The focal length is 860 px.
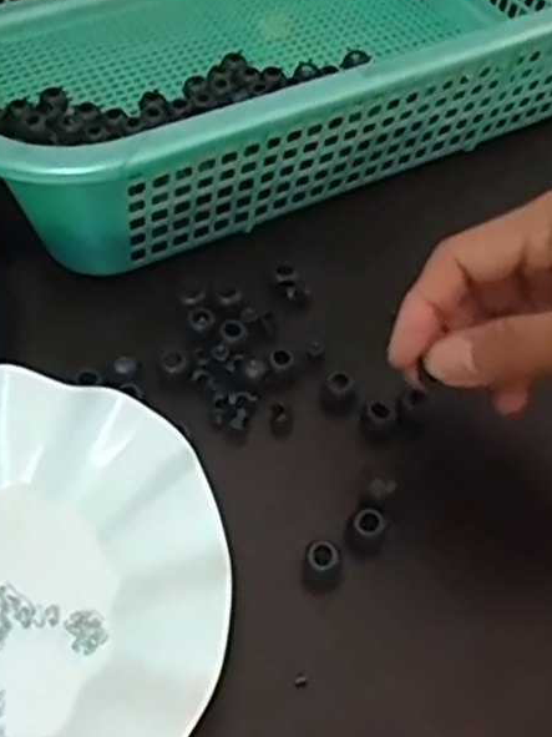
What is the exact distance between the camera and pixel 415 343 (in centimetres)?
31.3

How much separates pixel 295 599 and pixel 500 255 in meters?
0.150

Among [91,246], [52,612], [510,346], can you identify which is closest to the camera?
[510,346]

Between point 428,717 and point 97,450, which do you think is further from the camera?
point 97,450

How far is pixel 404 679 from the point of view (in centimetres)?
31.5

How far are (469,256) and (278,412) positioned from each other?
0.365 feet

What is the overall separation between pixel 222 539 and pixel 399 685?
8.2 centimetres

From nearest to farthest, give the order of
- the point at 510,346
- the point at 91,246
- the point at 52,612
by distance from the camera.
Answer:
1. the point at 510,346
2. the point at 52,612
3. the point at 91,246

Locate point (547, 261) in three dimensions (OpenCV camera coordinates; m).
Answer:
(0.096, -0.038, 0.300)

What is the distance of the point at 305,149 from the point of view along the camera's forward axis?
39.7 cm

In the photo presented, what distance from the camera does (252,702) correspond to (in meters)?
0.310

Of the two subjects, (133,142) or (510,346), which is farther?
(133,142)

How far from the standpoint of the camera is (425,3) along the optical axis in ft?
1.852

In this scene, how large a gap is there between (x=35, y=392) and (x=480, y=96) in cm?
26.3

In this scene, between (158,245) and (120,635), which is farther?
(158,245)

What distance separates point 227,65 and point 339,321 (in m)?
0.167

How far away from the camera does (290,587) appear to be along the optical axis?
1.101ft

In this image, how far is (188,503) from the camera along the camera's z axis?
1.098 ft

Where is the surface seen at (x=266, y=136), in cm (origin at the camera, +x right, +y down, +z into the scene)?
(-0.4, -10.0, 36.7)

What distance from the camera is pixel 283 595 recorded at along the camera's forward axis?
33.3 cm

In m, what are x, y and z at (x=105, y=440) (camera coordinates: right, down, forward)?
(-0.068, 0.029, 0.349)

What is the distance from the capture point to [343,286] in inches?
18.05
